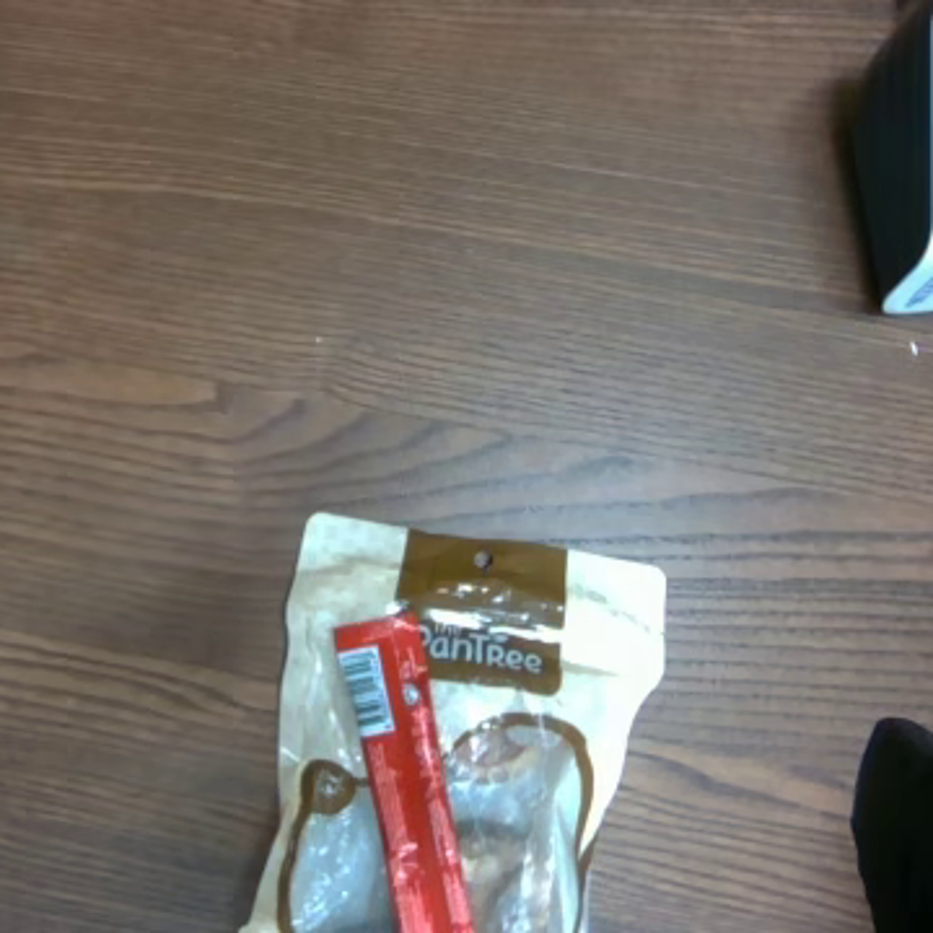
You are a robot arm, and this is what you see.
[request] the beige snack bag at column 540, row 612 less than 13 cm from the end effector fingertips
Yes or no?
[reply] no
[request] Left or right of the gripper: the white barcode label? Reply in plain English.
[reply] It's left for the white barcode label.
[request] How far ahead of the fingertips, in the direction they point, is the white barcode label in cm? Reply in plain English.
[reply] 19.0 cm.
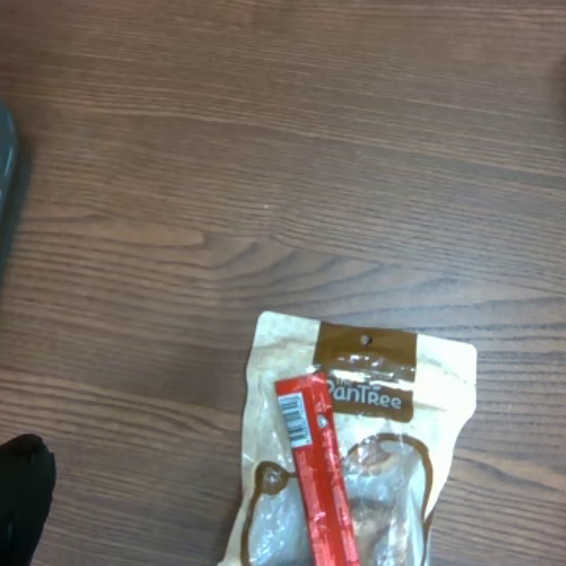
[request] the beige snack bag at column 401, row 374 less than 60 cm from the end effector fingertips
Yes or no?
[reply] yes
[request] Left or right of the gripper: the white barcode label? Reply in plain English.
[reply] It's left for the white barcode label.
[request] How far ahead of the fingertips, in the direction they point, is the white barcode label in cm? Reply in plain English.
[reply] 19.0 cm.
